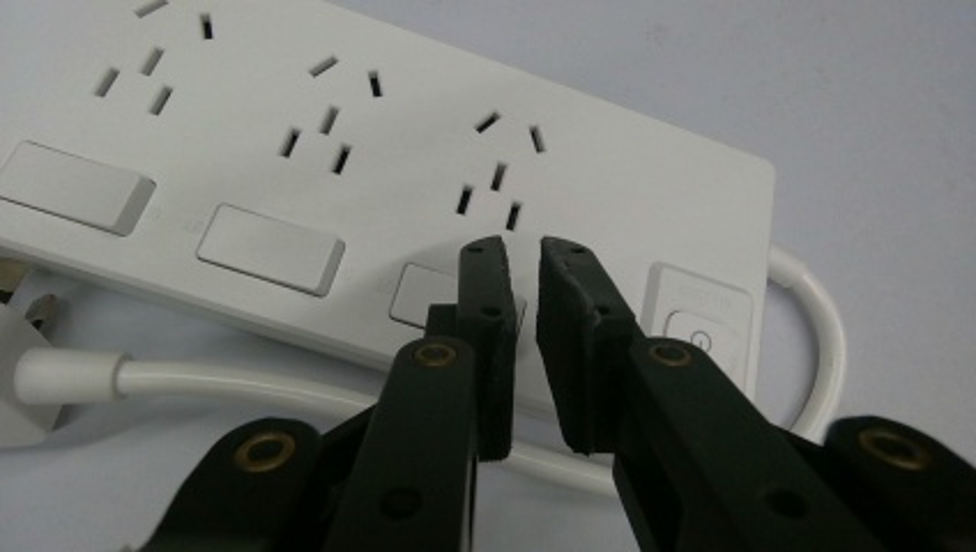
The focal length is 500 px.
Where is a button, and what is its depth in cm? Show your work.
Pixel: (288, 254)
Edges: (207, 229), (337, 269)
Apparent span = sqrt((337 - 207)^2 + (269 - 229)^2) = 136 px
Physical span ≈ 3.0 cm
Depth = focal length * physical span / apparent span = 500 * 3.0 / 136 = 11.0 cm
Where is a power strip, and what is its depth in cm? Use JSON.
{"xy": [265, 152], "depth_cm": 11.8}
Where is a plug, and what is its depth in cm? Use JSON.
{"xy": [26, 419], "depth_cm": 10.1}
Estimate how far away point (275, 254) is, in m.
0.110
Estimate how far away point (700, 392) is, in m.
0.066
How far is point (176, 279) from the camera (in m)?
0.107
